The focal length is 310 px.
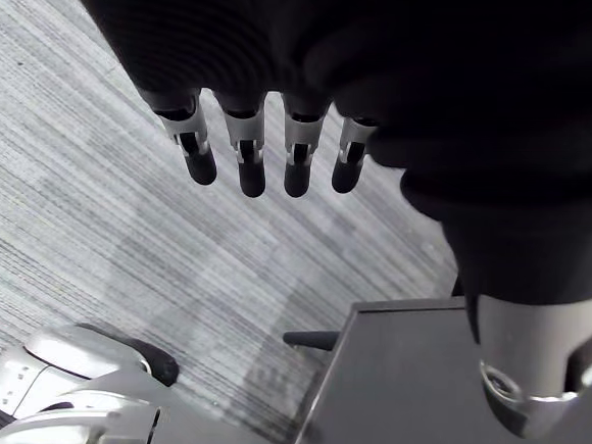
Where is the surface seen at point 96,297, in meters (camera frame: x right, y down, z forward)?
(-0.324, 0.123, 0.511)

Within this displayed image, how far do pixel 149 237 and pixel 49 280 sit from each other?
15.3cm

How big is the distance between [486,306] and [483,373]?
0.80 inches

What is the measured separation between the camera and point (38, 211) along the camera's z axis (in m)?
0.500

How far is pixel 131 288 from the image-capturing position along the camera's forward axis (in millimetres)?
534

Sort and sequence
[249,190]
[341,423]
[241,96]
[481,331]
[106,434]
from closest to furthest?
[481,331] → [241,96] → [106,434] → [249,190] → [341,423]

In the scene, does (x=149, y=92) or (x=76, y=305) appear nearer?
(x=149, y=92)

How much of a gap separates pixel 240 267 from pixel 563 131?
61.1 centimetres

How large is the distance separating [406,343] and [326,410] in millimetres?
141

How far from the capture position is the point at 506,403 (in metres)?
0.066

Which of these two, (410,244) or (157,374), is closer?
(157,374)

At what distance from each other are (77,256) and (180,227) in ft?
0.535

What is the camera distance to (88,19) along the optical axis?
0.586 m

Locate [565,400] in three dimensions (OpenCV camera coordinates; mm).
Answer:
(57, 38, 61)

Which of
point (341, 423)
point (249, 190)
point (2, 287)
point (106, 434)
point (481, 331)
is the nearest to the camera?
point (481, 331)

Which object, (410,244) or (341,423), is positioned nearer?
(341,423)

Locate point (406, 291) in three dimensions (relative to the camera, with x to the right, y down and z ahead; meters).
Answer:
(0.293, 0.184, 0.797)

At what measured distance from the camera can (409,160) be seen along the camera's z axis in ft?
0.188

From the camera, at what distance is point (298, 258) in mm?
683

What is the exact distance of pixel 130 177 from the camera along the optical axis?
22.34 inches

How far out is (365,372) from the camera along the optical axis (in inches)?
14.60

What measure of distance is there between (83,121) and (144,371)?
0.469m

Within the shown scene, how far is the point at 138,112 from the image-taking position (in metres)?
0.594
